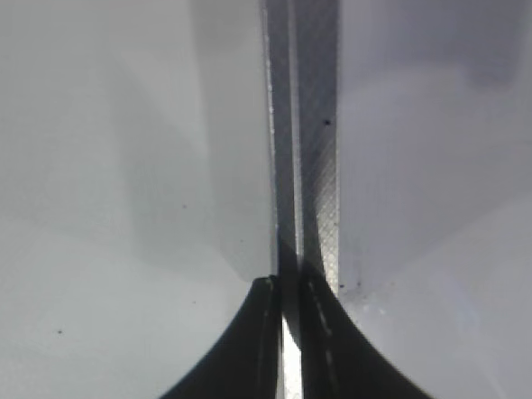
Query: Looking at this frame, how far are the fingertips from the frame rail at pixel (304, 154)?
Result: Around 4.2 cm, I'd say.
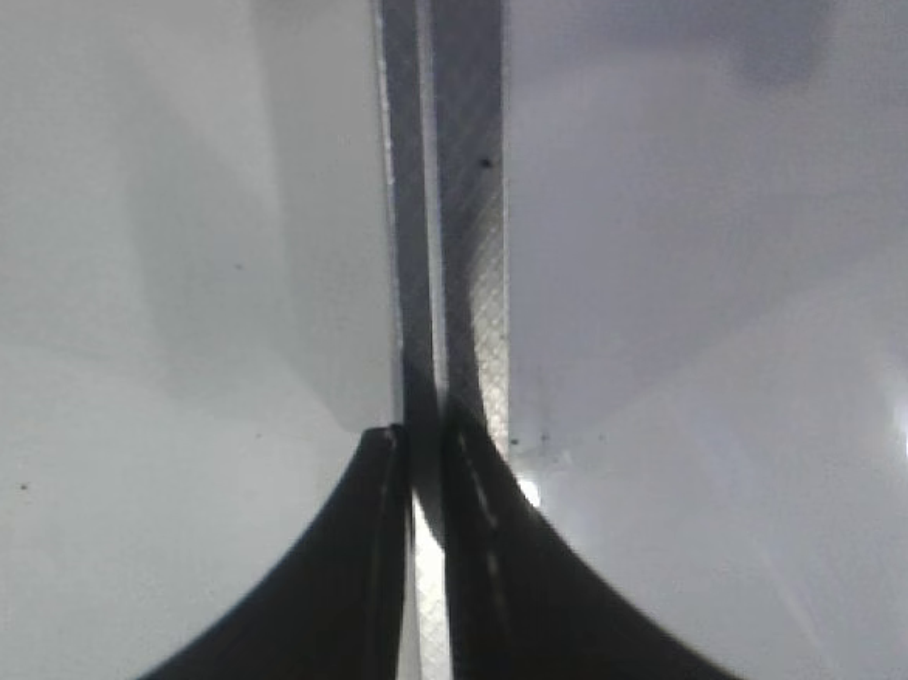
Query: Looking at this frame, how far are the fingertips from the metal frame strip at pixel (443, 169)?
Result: Around 4.9 cm, I'd say.
